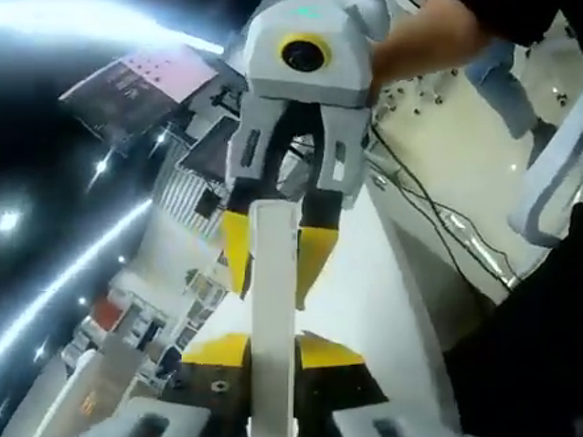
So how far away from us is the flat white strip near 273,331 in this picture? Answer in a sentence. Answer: In camera coordinates, the flat white strip near 273,331 has a depth of 89 millimetres.
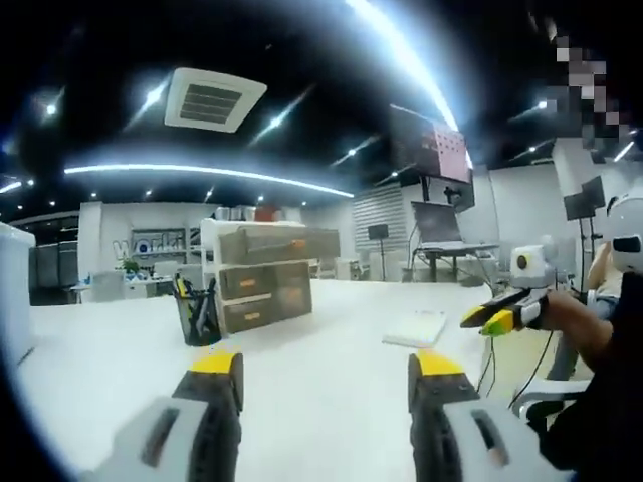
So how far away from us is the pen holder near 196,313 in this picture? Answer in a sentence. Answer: In camera coordinates, the pen holder near 196,313 has a depth of 331 millimetres.
